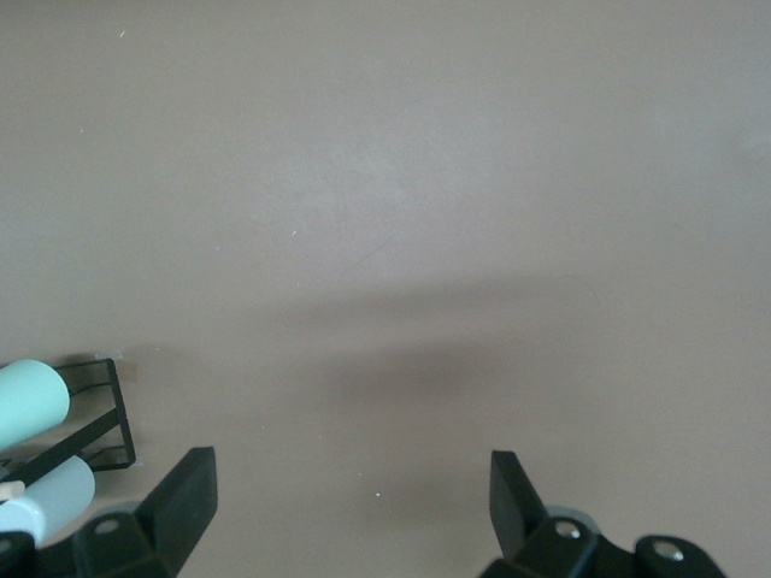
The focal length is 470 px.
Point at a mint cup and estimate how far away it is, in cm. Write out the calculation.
Pixel: (25, 403)
Endpoints: (34, 360), (34, 436)
Size in pixels = 436 - 360 = 76 px
True size ~ 7.2 cm
Distance = focal length * true size / size in pixels = 470 * 7.2 / 76 = 44.5 cm
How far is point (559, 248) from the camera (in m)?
0.522
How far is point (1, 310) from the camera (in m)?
0.529
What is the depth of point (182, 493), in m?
0.125
